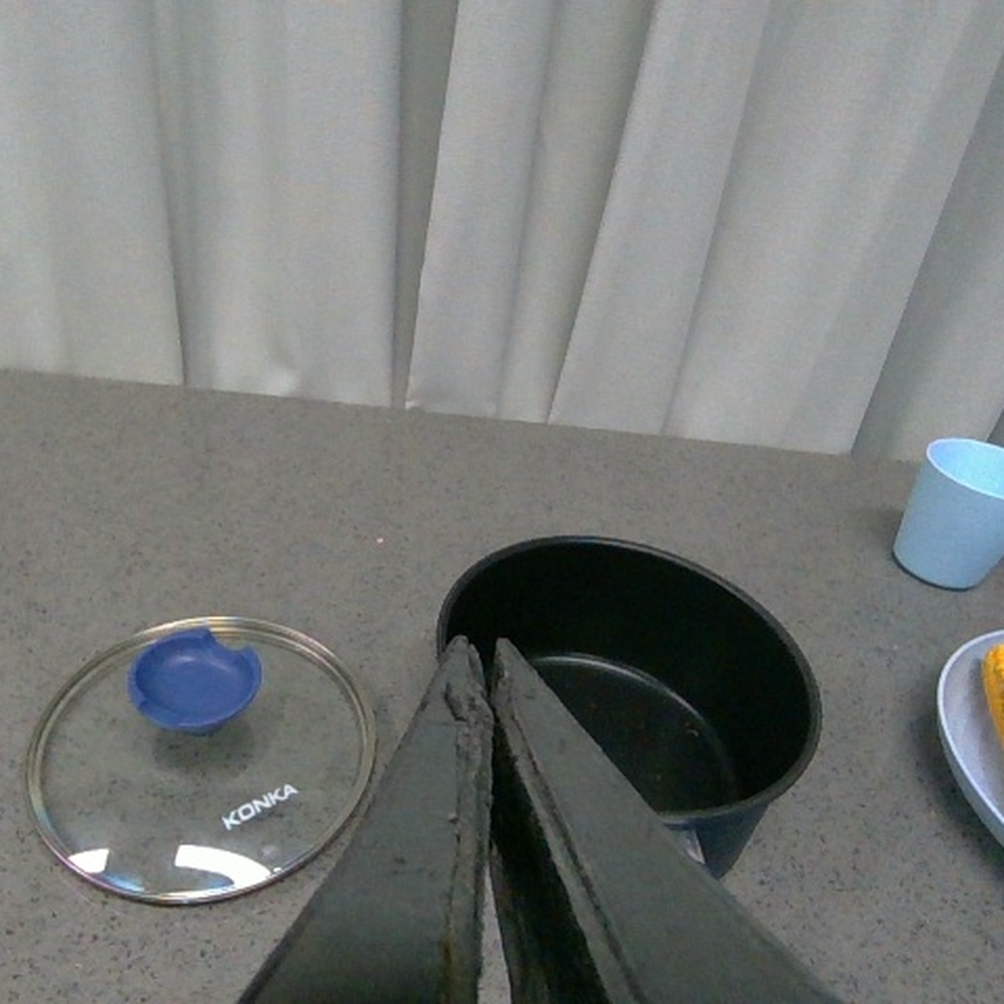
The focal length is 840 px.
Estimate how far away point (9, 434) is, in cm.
64.9
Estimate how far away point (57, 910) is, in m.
0.34
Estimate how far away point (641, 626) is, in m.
0.45
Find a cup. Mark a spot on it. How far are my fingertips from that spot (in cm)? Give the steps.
Where the fingertips would meet: pixel (477, 666), depth ≈ 10.2 cm
Cup: pixel (982, 492), depth ≈ 52.0 cm
Ahead = object depth − fingertip depth = 52.0 − 10.2 = 41.8 cm
Right of the fingertips ≈ 36.1 cm
Down from the fingertips ≈ -3.3 cm
Distance = √(ahead² + right² + down²) = √(41.8² + 36.1² + (-3.3)²) = 55.3 cm
